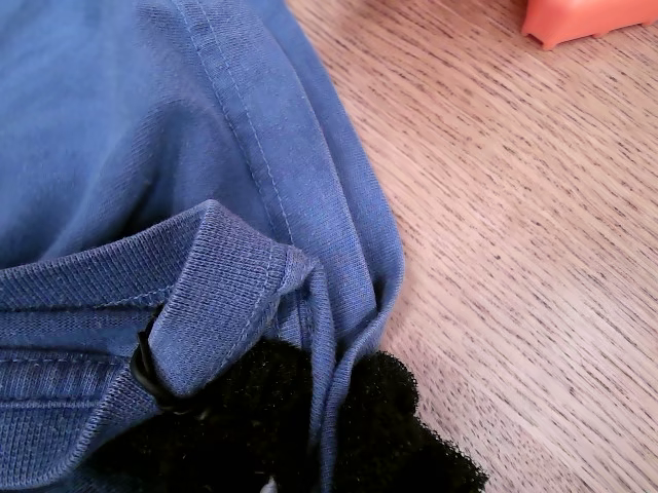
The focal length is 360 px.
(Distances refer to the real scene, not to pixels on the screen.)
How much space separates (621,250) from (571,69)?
4.6 cm

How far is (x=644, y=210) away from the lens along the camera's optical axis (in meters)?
0.08

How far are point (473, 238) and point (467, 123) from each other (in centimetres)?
2.8

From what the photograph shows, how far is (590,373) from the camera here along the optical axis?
7.7cm

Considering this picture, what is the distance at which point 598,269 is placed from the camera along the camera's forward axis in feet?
0.26

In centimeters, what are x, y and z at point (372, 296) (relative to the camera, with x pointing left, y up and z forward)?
(-0.8, -1.1, 7.3)

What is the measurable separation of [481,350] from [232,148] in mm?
71

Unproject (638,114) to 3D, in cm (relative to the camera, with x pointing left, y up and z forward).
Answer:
(-7.4, 3.1, 8.6)

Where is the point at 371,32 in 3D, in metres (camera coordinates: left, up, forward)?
(-0.010, 0.055, 0.093)

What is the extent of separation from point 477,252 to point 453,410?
35 mm

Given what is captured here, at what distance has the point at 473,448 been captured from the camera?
0.249 ft

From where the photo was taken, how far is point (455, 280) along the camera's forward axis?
8.2 centimetres

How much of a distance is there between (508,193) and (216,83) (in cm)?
7.3

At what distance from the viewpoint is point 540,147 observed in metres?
0.09

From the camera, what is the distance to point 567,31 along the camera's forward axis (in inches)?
3.29

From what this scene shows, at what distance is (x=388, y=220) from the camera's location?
7.9 cm

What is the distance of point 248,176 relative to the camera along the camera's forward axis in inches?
3.20
